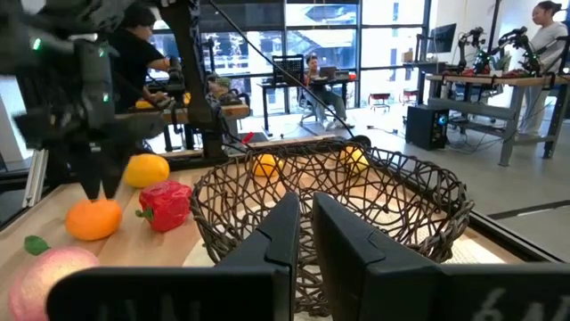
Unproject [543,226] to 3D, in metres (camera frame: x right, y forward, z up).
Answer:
(1.745, 1.942, -0.431)

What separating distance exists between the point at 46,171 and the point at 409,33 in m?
5.077

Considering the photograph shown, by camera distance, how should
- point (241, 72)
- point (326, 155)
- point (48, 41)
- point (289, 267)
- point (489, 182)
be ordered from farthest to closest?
point (241, 72) → point (489, 182) → point (326, 155) → point (48, 41) → point (289, 267)

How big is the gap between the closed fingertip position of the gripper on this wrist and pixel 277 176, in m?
0.535

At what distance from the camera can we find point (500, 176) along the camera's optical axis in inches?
107.90

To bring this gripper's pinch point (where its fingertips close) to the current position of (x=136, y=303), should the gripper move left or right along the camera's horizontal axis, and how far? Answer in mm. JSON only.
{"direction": "left", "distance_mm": 30}

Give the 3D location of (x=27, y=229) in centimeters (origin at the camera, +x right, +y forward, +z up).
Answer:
(-42.6, 47.8, -11.2)

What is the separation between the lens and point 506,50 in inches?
132.89

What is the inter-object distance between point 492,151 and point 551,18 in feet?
4.797

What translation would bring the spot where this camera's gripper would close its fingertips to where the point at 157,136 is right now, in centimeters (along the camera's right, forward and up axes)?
(-17.2, 26.0, 5.0)

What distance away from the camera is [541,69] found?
9.967ft

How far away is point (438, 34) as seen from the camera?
4.025 m

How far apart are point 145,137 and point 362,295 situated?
0.343 m

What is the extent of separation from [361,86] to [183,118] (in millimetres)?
4500

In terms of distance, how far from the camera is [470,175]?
2819 mm

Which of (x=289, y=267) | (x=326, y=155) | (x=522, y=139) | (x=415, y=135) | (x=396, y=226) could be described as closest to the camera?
(x=289, y=267)

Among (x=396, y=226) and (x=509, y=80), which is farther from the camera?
(x=509, y=80)

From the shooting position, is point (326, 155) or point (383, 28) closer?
point (326, 155)

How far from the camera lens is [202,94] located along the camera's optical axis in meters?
0.640

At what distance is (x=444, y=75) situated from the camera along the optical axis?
3.557 m

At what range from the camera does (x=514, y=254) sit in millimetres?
361

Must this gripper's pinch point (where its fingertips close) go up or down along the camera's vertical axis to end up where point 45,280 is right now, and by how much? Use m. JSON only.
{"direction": "down", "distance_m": 0.092}

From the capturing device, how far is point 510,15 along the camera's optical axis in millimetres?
3558

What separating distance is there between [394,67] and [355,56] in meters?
0.676

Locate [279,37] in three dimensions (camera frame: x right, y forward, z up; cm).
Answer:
(-8.0, 442.0, 188.1)

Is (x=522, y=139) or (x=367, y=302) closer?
(x=367, y=302)

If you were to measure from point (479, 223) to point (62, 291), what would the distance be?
49.4 cm
